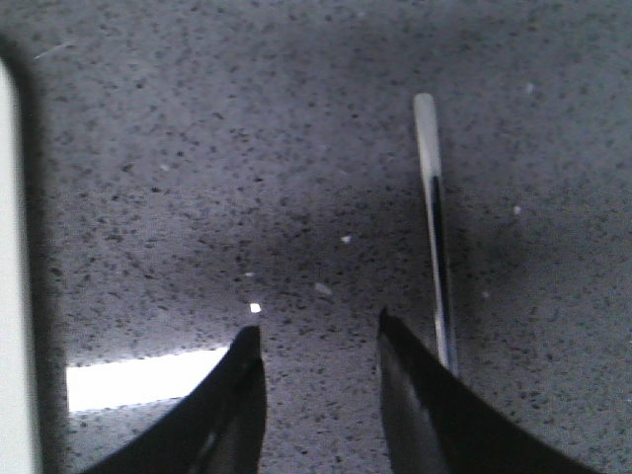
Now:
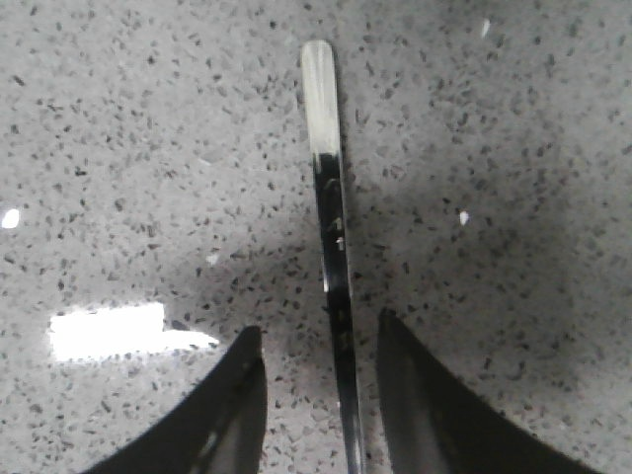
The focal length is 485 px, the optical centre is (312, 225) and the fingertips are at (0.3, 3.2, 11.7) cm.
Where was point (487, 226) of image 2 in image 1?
[533, 216]
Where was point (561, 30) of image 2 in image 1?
[576, 90]
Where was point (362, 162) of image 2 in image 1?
[450, 172]
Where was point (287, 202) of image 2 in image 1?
[399, 200]
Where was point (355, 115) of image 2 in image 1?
[445, 141]
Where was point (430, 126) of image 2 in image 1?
[494, 149]
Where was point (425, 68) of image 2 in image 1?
[492, 112]
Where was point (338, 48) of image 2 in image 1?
[436, 98]
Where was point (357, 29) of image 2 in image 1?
[448, 86]
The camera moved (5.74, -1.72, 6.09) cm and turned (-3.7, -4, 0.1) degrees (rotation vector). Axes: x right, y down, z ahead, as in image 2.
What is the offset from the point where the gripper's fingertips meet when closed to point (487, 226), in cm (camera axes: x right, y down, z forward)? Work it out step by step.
Same point in image 1: (533, 216)
Lens distortion: small
Without the rotation = (533, 216) rotated by (3.7, 4, -0.1) degrees = (576, 183)
Parallax in x = 576 - 487 = 89 px
Pixels from centre = 576 - 312 = 264 px
Depth = (focal length * move right - pixels from centre * move ahead) / parallax = (485 * 5.74 - 264 * 6.09) / 89 = (2783.9 - 1607.76) / 89 = 1176.14 / 89 = 13.2 cm
Right of the camera = (x - centre x) * depth / focal length = (487 - 312) * 13.2 / 485 = 4.8 cm
Down from the camera = (y - centre y) * depth / focal length = (226 - 225) * 13.2 / 485 = 0.0 cm
Offset = (right, down, depth) - fingertips = (4.8, 0.0, 13.2) - (0.3, 3.2, 11.7) = (4.5, -3.2, 1.5) cm
Is that point where the fingertips would close? no
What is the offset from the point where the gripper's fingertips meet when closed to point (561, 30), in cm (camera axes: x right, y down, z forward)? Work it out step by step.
Same point in image 1: (576, 90)
Lens distortion: small
Without the rotation = (576, 90) rotated by (3.7, 4, -0.1) degrees = (628, 48)
Parallax in x = 628 - 561 = 67 px
Pixels from centre = 628 - 312 = 316 px
Depth = (focal length * move right - pixels from centre * move ahead) / parallax = (485 * 5.74 - 316 * 6.09) / 67 = (2783.9 - 1924.44) / 67 = 859.46 / 67 = 12.8 cm
Right of the camera = (x - centre x) * depth / focal length = (561 - 312) * 12.8 / 485 = 6.6 cm
Down from the camera = (y - centre y) * depth / focal length = (30 - 225) * 12.8 / 485 = -5.1 cm
Offset = (right, down, depth) - fingertips = (6.6, -5.1, 12.8) - (0.3, 3.2, 11.7) = (6.3, -8.3, 1.1) cm
Is that point where the fingertips would close? no
